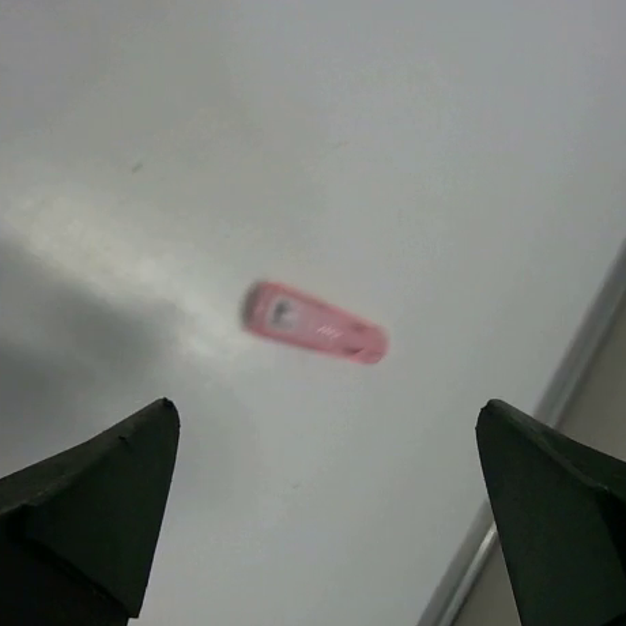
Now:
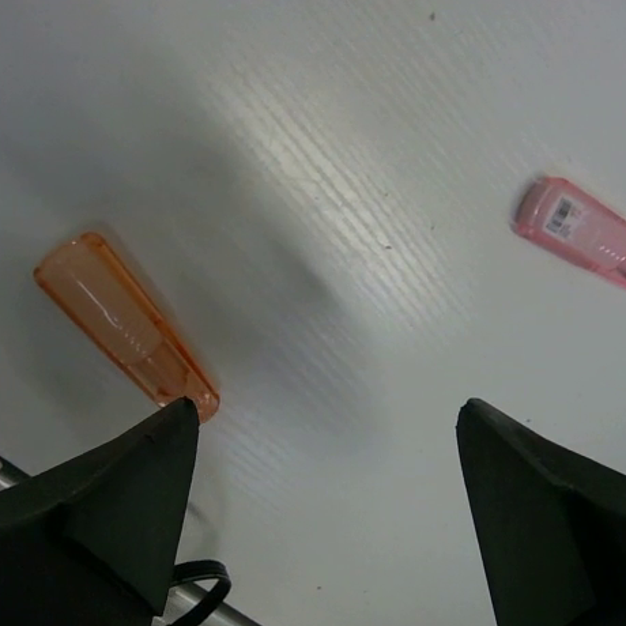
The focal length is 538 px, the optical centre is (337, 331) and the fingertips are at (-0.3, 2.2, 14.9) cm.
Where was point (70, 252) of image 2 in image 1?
out of view
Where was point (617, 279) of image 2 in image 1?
[339, 354]
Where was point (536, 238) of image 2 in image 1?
[267, 333]
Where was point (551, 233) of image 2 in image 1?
[277, 328]
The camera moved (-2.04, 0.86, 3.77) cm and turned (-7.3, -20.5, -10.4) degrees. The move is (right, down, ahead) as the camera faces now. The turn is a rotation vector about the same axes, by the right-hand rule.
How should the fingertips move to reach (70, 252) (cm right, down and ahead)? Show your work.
In image 1: out of view, so can't triangulate
Estimated depth ≈ 18.5 cm
Right of the camera = (x − centre x) × depth / focal length = (70 − 337) × 18.5 / 538 = -9.2 cm
Down from the camera = (y − centre y) × depth / focal length = (252 − 331) × 18.5 / 538 = -2.7 cm
From the fingertips = (right, down, depth) − fingertips = (-9.2, -2.7, 18.5) − (-0.3, 2.2, 14.9) = (-8.9, -4.9, 3.6) cm
Would the fingertips close on that exact spot? no
